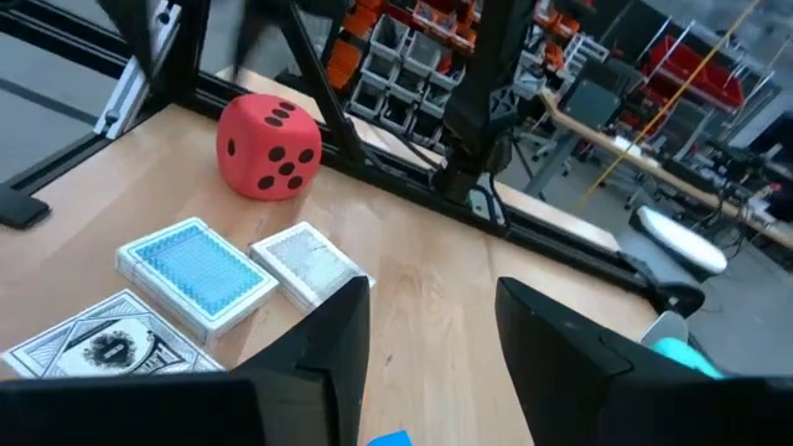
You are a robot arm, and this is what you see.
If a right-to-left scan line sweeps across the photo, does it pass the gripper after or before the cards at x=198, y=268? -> before
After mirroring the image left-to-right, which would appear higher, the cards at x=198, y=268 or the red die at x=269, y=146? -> the red die
